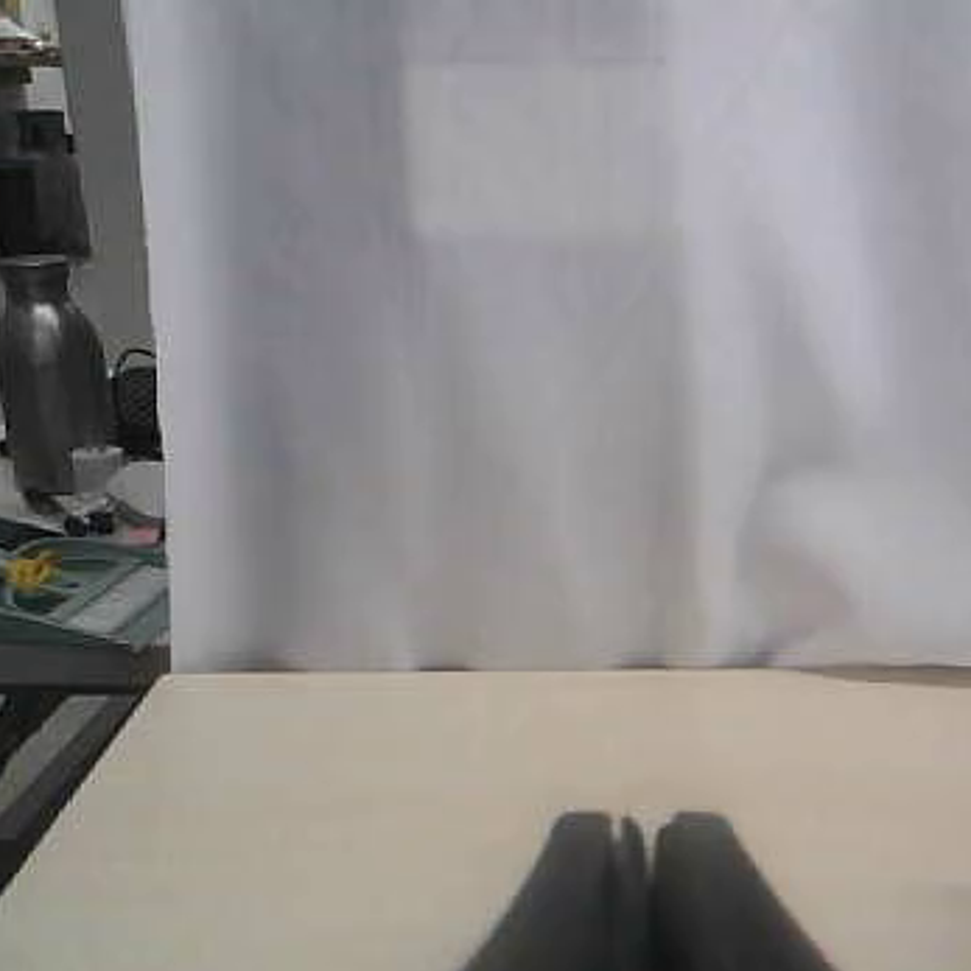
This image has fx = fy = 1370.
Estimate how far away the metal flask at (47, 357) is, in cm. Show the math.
Real size ≈ 17.6 cm
Endpoints: (33, 257), (67, 490)
Size in the image = √((67 - 33)² + (490 - 257)²) = 235 px
Distance from the camera = focal length × real size / size in the image = 1370 × 17.6 / 235 = 102.6 cm
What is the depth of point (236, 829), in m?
0.572
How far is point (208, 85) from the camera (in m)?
0.602
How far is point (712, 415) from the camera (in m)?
0.643
